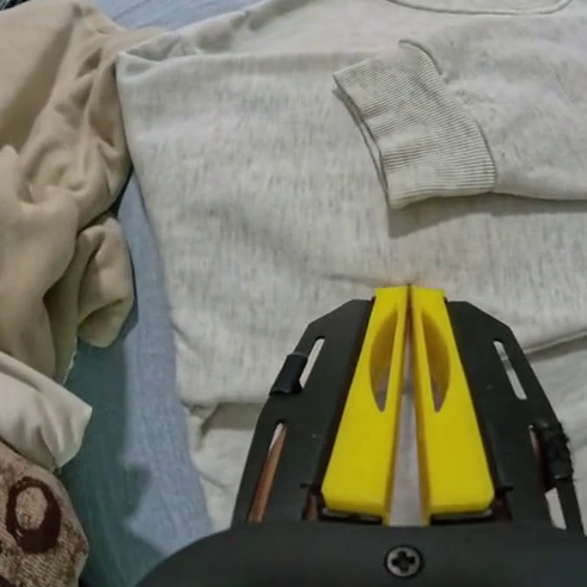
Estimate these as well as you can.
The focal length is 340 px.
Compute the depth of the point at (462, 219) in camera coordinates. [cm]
15 centimeters

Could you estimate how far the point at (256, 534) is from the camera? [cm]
5 centimeters

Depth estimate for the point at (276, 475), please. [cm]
7 centimeters

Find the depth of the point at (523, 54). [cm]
15 centimeters

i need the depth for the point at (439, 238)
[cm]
16 centimeters

